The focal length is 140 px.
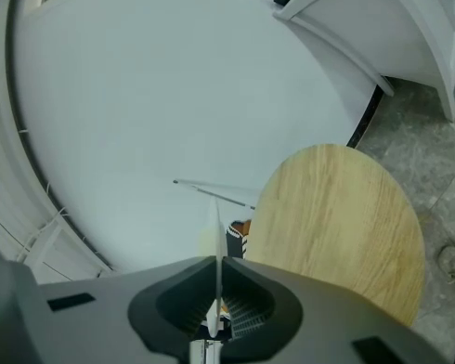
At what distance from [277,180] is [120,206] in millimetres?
1311

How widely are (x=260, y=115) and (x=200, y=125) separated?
1.033 feet

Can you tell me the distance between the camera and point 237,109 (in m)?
0.66

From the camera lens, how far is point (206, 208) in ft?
3.56

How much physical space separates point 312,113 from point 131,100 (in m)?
0.96

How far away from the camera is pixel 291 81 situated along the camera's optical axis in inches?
22.45

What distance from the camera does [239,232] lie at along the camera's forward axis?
1147 millimetres

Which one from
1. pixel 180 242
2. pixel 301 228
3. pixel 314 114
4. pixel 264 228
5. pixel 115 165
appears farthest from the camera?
pixel 180 242

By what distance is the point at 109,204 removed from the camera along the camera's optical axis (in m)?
1.06

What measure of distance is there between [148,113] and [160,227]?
104.6 cm

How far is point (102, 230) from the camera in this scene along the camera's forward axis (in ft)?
4.42

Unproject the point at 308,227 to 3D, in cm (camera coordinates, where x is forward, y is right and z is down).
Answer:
(27.4, 17.8, 9.7)

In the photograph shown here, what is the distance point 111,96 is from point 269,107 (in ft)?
2.75

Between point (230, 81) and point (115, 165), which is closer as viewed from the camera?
point (230, 81)

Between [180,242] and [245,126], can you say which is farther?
[180,242]

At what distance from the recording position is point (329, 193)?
0.24 metres

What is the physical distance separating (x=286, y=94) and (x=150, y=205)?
1.21 m

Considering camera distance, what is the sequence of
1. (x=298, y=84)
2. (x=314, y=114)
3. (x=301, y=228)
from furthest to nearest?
(x=314, y=114) > (x=298, y=84) > (x=301, y=228)

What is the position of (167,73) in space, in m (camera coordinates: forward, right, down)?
(0.539, -0.275, -0.511)

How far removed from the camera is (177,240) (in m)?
1.40

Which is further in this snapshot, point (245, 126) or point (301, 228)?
point (245, 126)

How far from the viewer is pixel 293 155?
0.39m

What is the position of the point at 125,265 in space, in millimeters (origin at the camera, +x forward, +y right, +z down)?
(2088, -1969, 1596)
